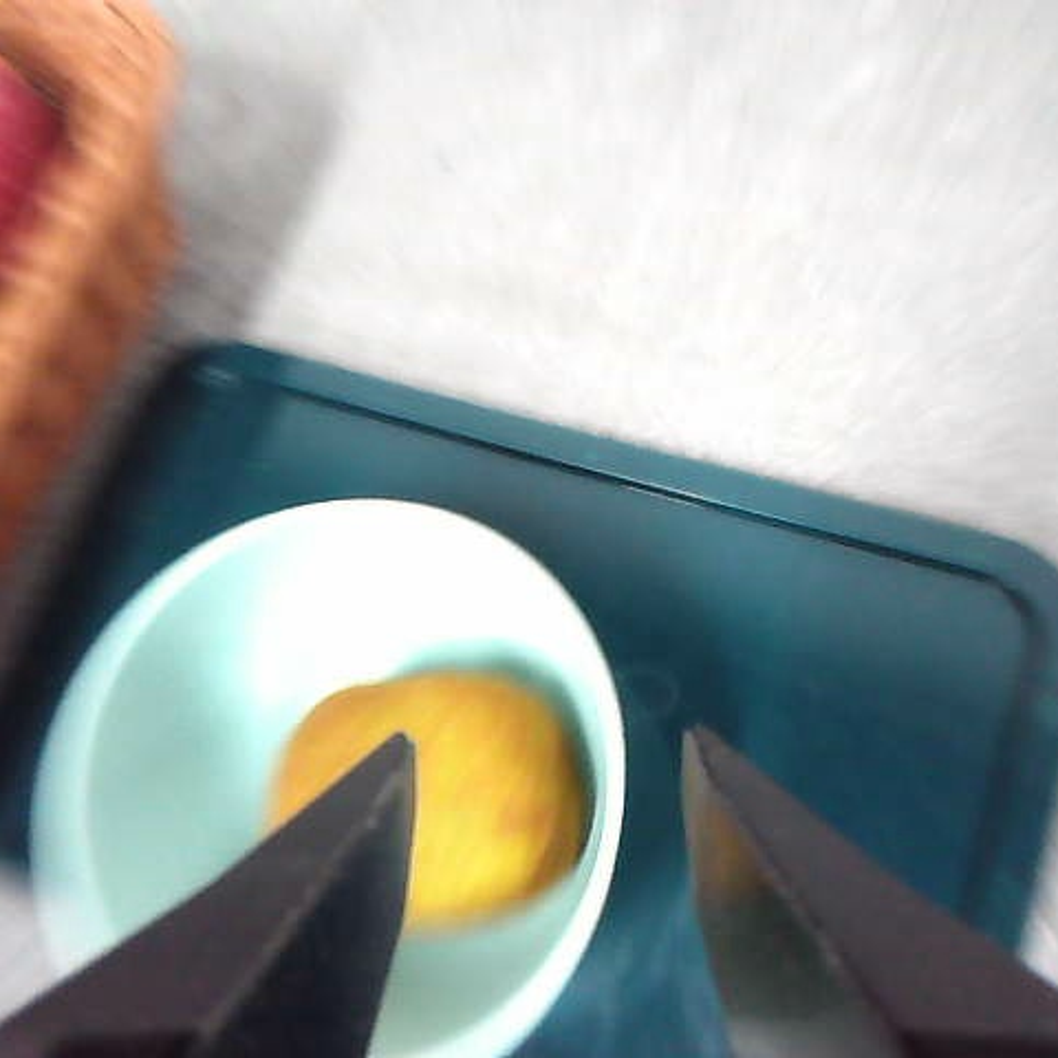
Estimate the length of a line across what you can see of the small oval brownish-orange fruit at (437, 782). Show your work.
True span ~ 6.6 cm
Edge pixels: (328, 697), (561, 878)
Span in pixels = sqrt((561 - 328)**2 + (878 - 697)**2) = 295 px
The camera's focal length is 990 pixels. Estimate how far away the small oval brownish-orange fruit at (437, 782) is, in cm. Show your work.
Distance from the camera = focal length * true span / span in pixels = 990 * 6.6 / 295 = 22.1 cm
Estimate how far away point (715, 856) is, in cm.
10.3
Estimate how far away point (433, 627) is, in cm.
24.4
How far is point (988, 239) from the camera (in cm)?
27.2
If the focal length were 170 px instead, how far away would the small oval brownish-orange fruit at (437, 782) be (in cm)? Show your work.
Distance from the camera = focal length * true span / span in pixels = 170 * 6.6 / 295 = 3.8 cm
